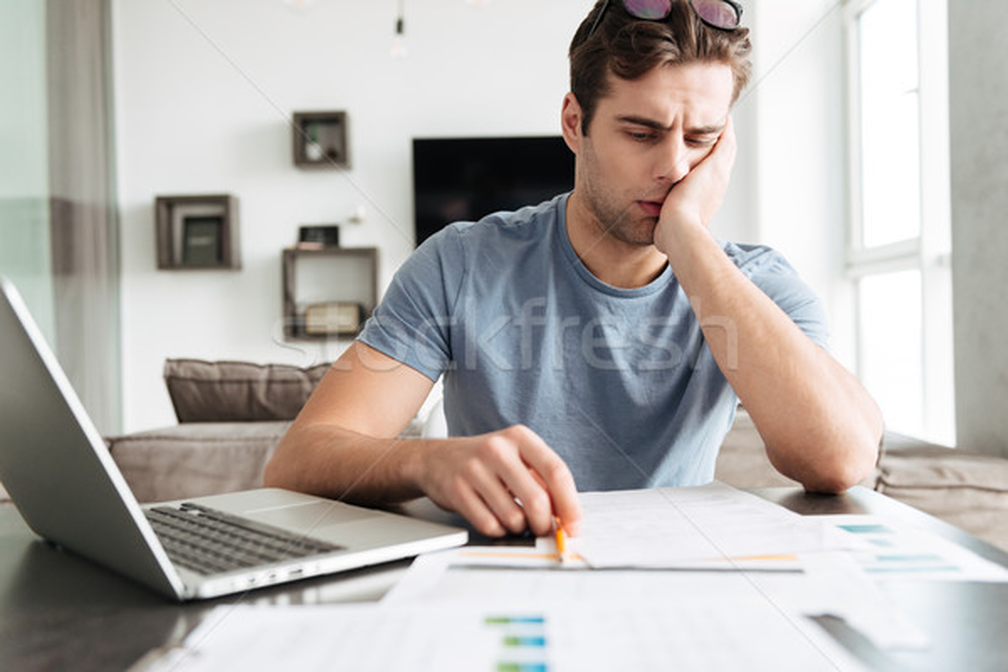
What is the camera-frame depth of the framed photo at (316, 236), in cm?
472.9
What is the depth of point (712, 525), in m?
0.649
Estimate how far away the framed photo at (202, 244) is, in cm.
477.0
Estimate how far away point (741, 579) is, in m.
0.507
